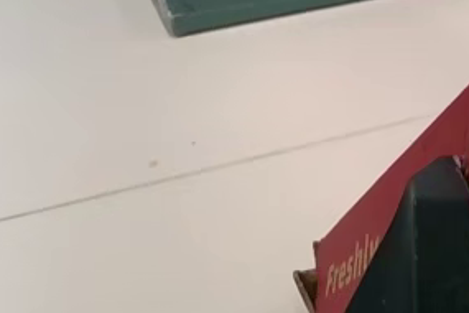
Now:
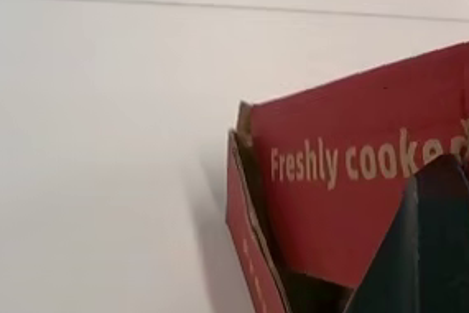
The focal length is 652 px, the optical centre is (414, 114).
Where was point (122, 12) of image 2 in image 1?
[235, 171]
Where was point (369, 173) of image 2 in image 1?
hidden
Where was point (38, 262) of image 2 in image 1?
out of view
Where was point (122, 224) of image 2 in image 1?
out of view
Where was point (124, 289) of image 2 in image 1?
out of view
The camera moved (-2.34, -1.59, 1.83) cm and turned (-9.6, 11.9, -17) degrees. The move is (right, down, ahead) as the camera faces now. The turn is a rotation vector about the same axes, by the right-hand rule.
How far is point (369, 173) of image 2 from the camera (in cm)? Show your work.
Match in image 1: hidden, so can't triangulate
Estimated depth ≈ 12.2 cm
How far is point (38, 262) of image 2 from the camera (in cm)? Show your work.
Match in image 1: out of view, so can't triangulate
Estimated depth ≈ 17.0 cm
